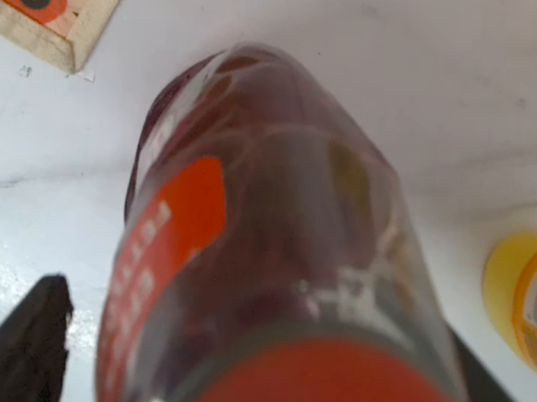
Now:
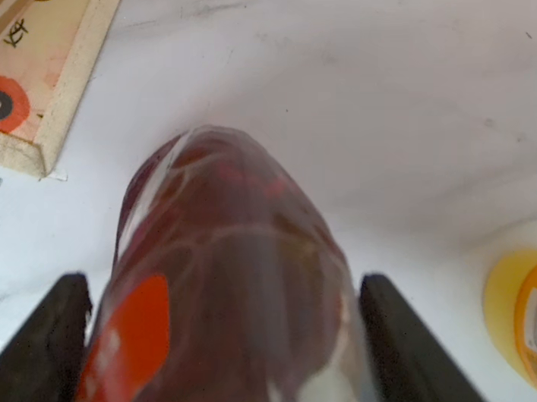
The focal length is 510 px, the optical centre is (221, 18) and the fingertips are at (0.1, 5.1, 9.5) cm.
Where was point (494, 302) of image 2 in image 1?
[494, 275]
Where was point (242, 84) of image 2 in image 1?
[278, 20]
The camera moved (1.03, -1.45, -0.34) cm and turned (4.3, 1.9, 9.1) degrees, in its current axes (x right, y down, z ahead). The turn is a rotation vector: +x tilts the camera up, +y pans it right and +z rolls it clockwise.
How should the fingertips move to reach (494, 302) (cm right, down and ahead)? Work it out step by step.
Same point in image 1: (494, 275)
Lens distortion: small
Without the rotation = (494, 275) rotated by (-4.3, -1.9, -9.1) degrees = (523, 272)
Shift in y = 272 − 302 = -30 px
Pixels from centre = 272 − 18 = 254 px
Depth = (focal length × move down − pixels from centre × move ahead) ÷ shift = (510 × (-1.45) − 254 × (-0.34)) ÷ (-30) = (-739.5 − (-86.36)) ÷ (-30) = -653.14 ÷ (-30) = 21.8 cm
Right of the camera ≈ 11.7 cm
Down from the camera ≈ 11.4 cm
Offset = (right, down, depth) − fingertips = (11.7, 11.4, 21.8) − (0.1, 5.1, 9.5) = (11.6, 6.3, 12.3) cm
Between the fingers? no
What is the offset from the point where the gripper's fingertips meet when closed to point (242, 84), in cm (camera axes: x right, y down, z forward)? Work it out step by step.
Same point in image 1: (278, 20)
Lens distortion: small, but non-square pixels can throw off triangulation
Depth ≈ 23.6 cm
Right of the camera ≈ 1.0 cm
Down from the camera ≈ 2.9 cm
Offset = (right, down, depth) − fingertips = (1.0, 2.9, 23.6) − (0.1, 5.1, 9.5) = (0.9, -2.2, 14.1) cm
Between the fingers? no
